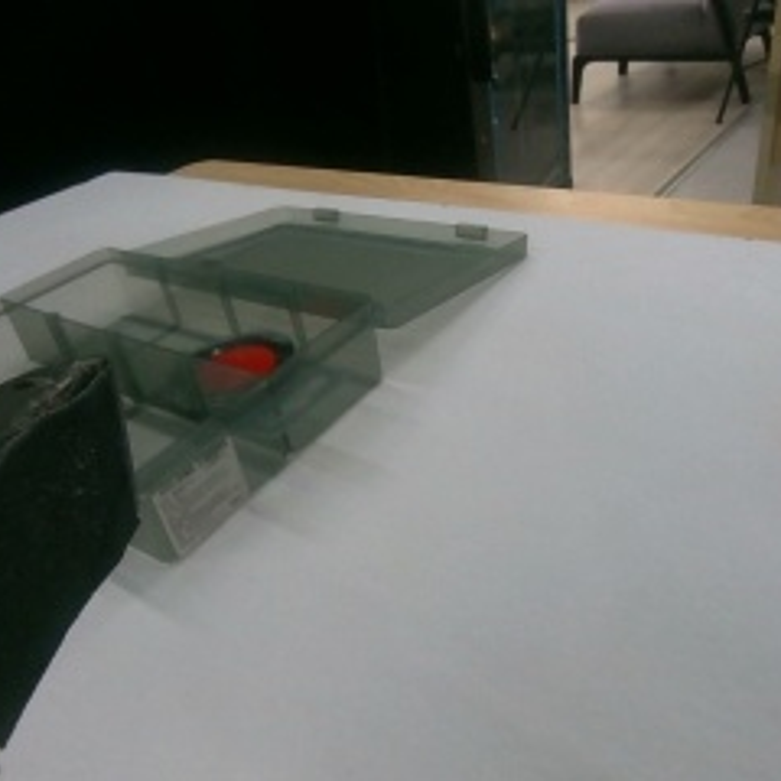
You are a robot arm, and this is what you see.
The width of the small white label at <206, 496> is 3.4 centimetres.
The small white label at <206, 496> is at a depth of 24.7 centimetres.
